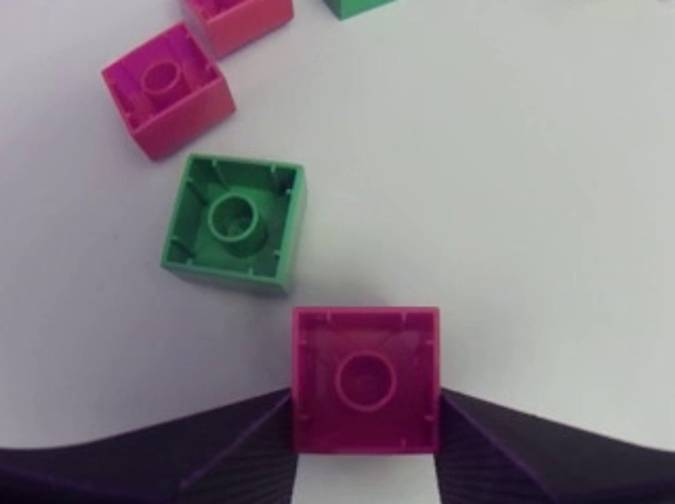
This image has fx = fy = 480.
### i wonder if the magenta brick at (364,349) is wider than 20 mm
Yes

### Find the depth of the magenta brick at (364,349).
Approximately 104 mm.

